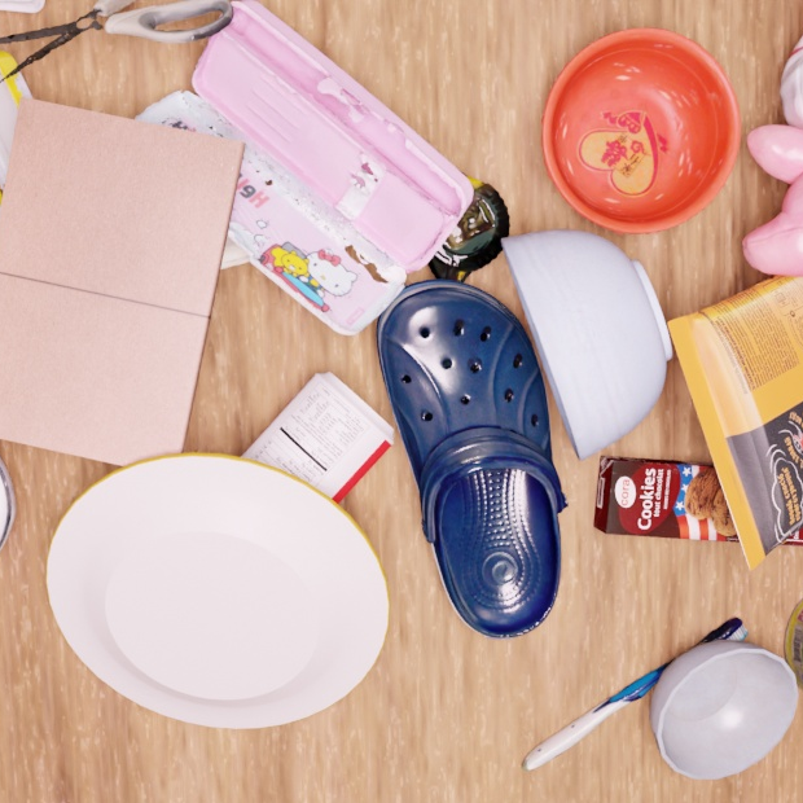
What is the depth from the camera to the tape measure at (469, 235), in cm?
79.5
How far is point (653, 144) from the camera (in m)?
0.765
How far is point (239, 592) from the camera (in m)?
0.769
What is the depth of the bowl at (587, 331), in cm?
74.4
